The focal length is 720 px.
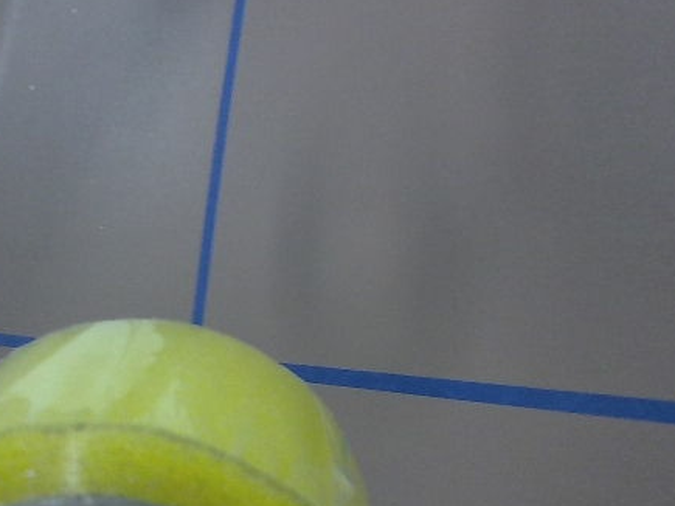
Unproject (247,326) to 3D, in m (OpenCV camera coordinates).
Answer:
(-0.055, 0.045, 0.434)

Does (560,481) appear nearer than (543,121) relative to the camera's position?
Yes

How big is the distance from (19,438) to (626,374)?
0.30m

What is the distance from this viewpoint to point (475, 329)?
376 mm

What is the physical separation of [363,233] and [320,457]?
30.1 cm

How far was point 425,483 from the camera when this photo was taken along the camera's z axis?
367 millimetres

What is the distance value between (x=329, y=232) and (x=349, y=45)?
122 millimetres

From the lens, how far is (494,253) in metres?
0.38

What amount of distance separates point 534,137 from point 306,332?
0.17 metres

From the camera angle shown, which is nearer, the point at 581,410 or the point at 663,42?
the point at 581,410

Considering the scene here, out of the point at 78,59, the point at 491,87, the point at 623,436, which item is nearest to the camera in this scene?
the point at 623,436

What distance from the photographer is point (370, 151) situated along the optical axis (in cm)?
42.6

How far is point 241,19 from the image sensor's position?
49.6 cm

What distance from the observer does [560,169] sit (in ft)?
1.24

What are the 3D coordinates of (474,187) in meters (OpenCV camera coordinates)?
(0.073, -0.036, 0.394)

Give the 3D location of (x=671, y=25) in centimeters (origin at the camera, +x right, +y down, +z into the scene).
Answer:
(16.6, -11.4, 37.0)

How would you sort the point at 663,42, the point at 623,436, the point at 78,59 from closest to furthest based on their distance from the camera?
the point at 623,436 < the point at 663,42 < the point at 78,59

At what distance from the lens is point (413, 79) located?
0.43 meters

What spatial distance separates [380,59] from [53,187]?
275 mm

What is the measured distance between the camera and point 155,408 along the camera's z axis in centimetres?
11.1

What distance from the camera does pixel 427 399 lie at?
37.7 centimetres

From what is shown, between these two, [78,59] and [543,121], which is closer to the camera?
[543,121]

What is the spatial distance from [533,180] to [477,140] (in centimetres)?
3.9
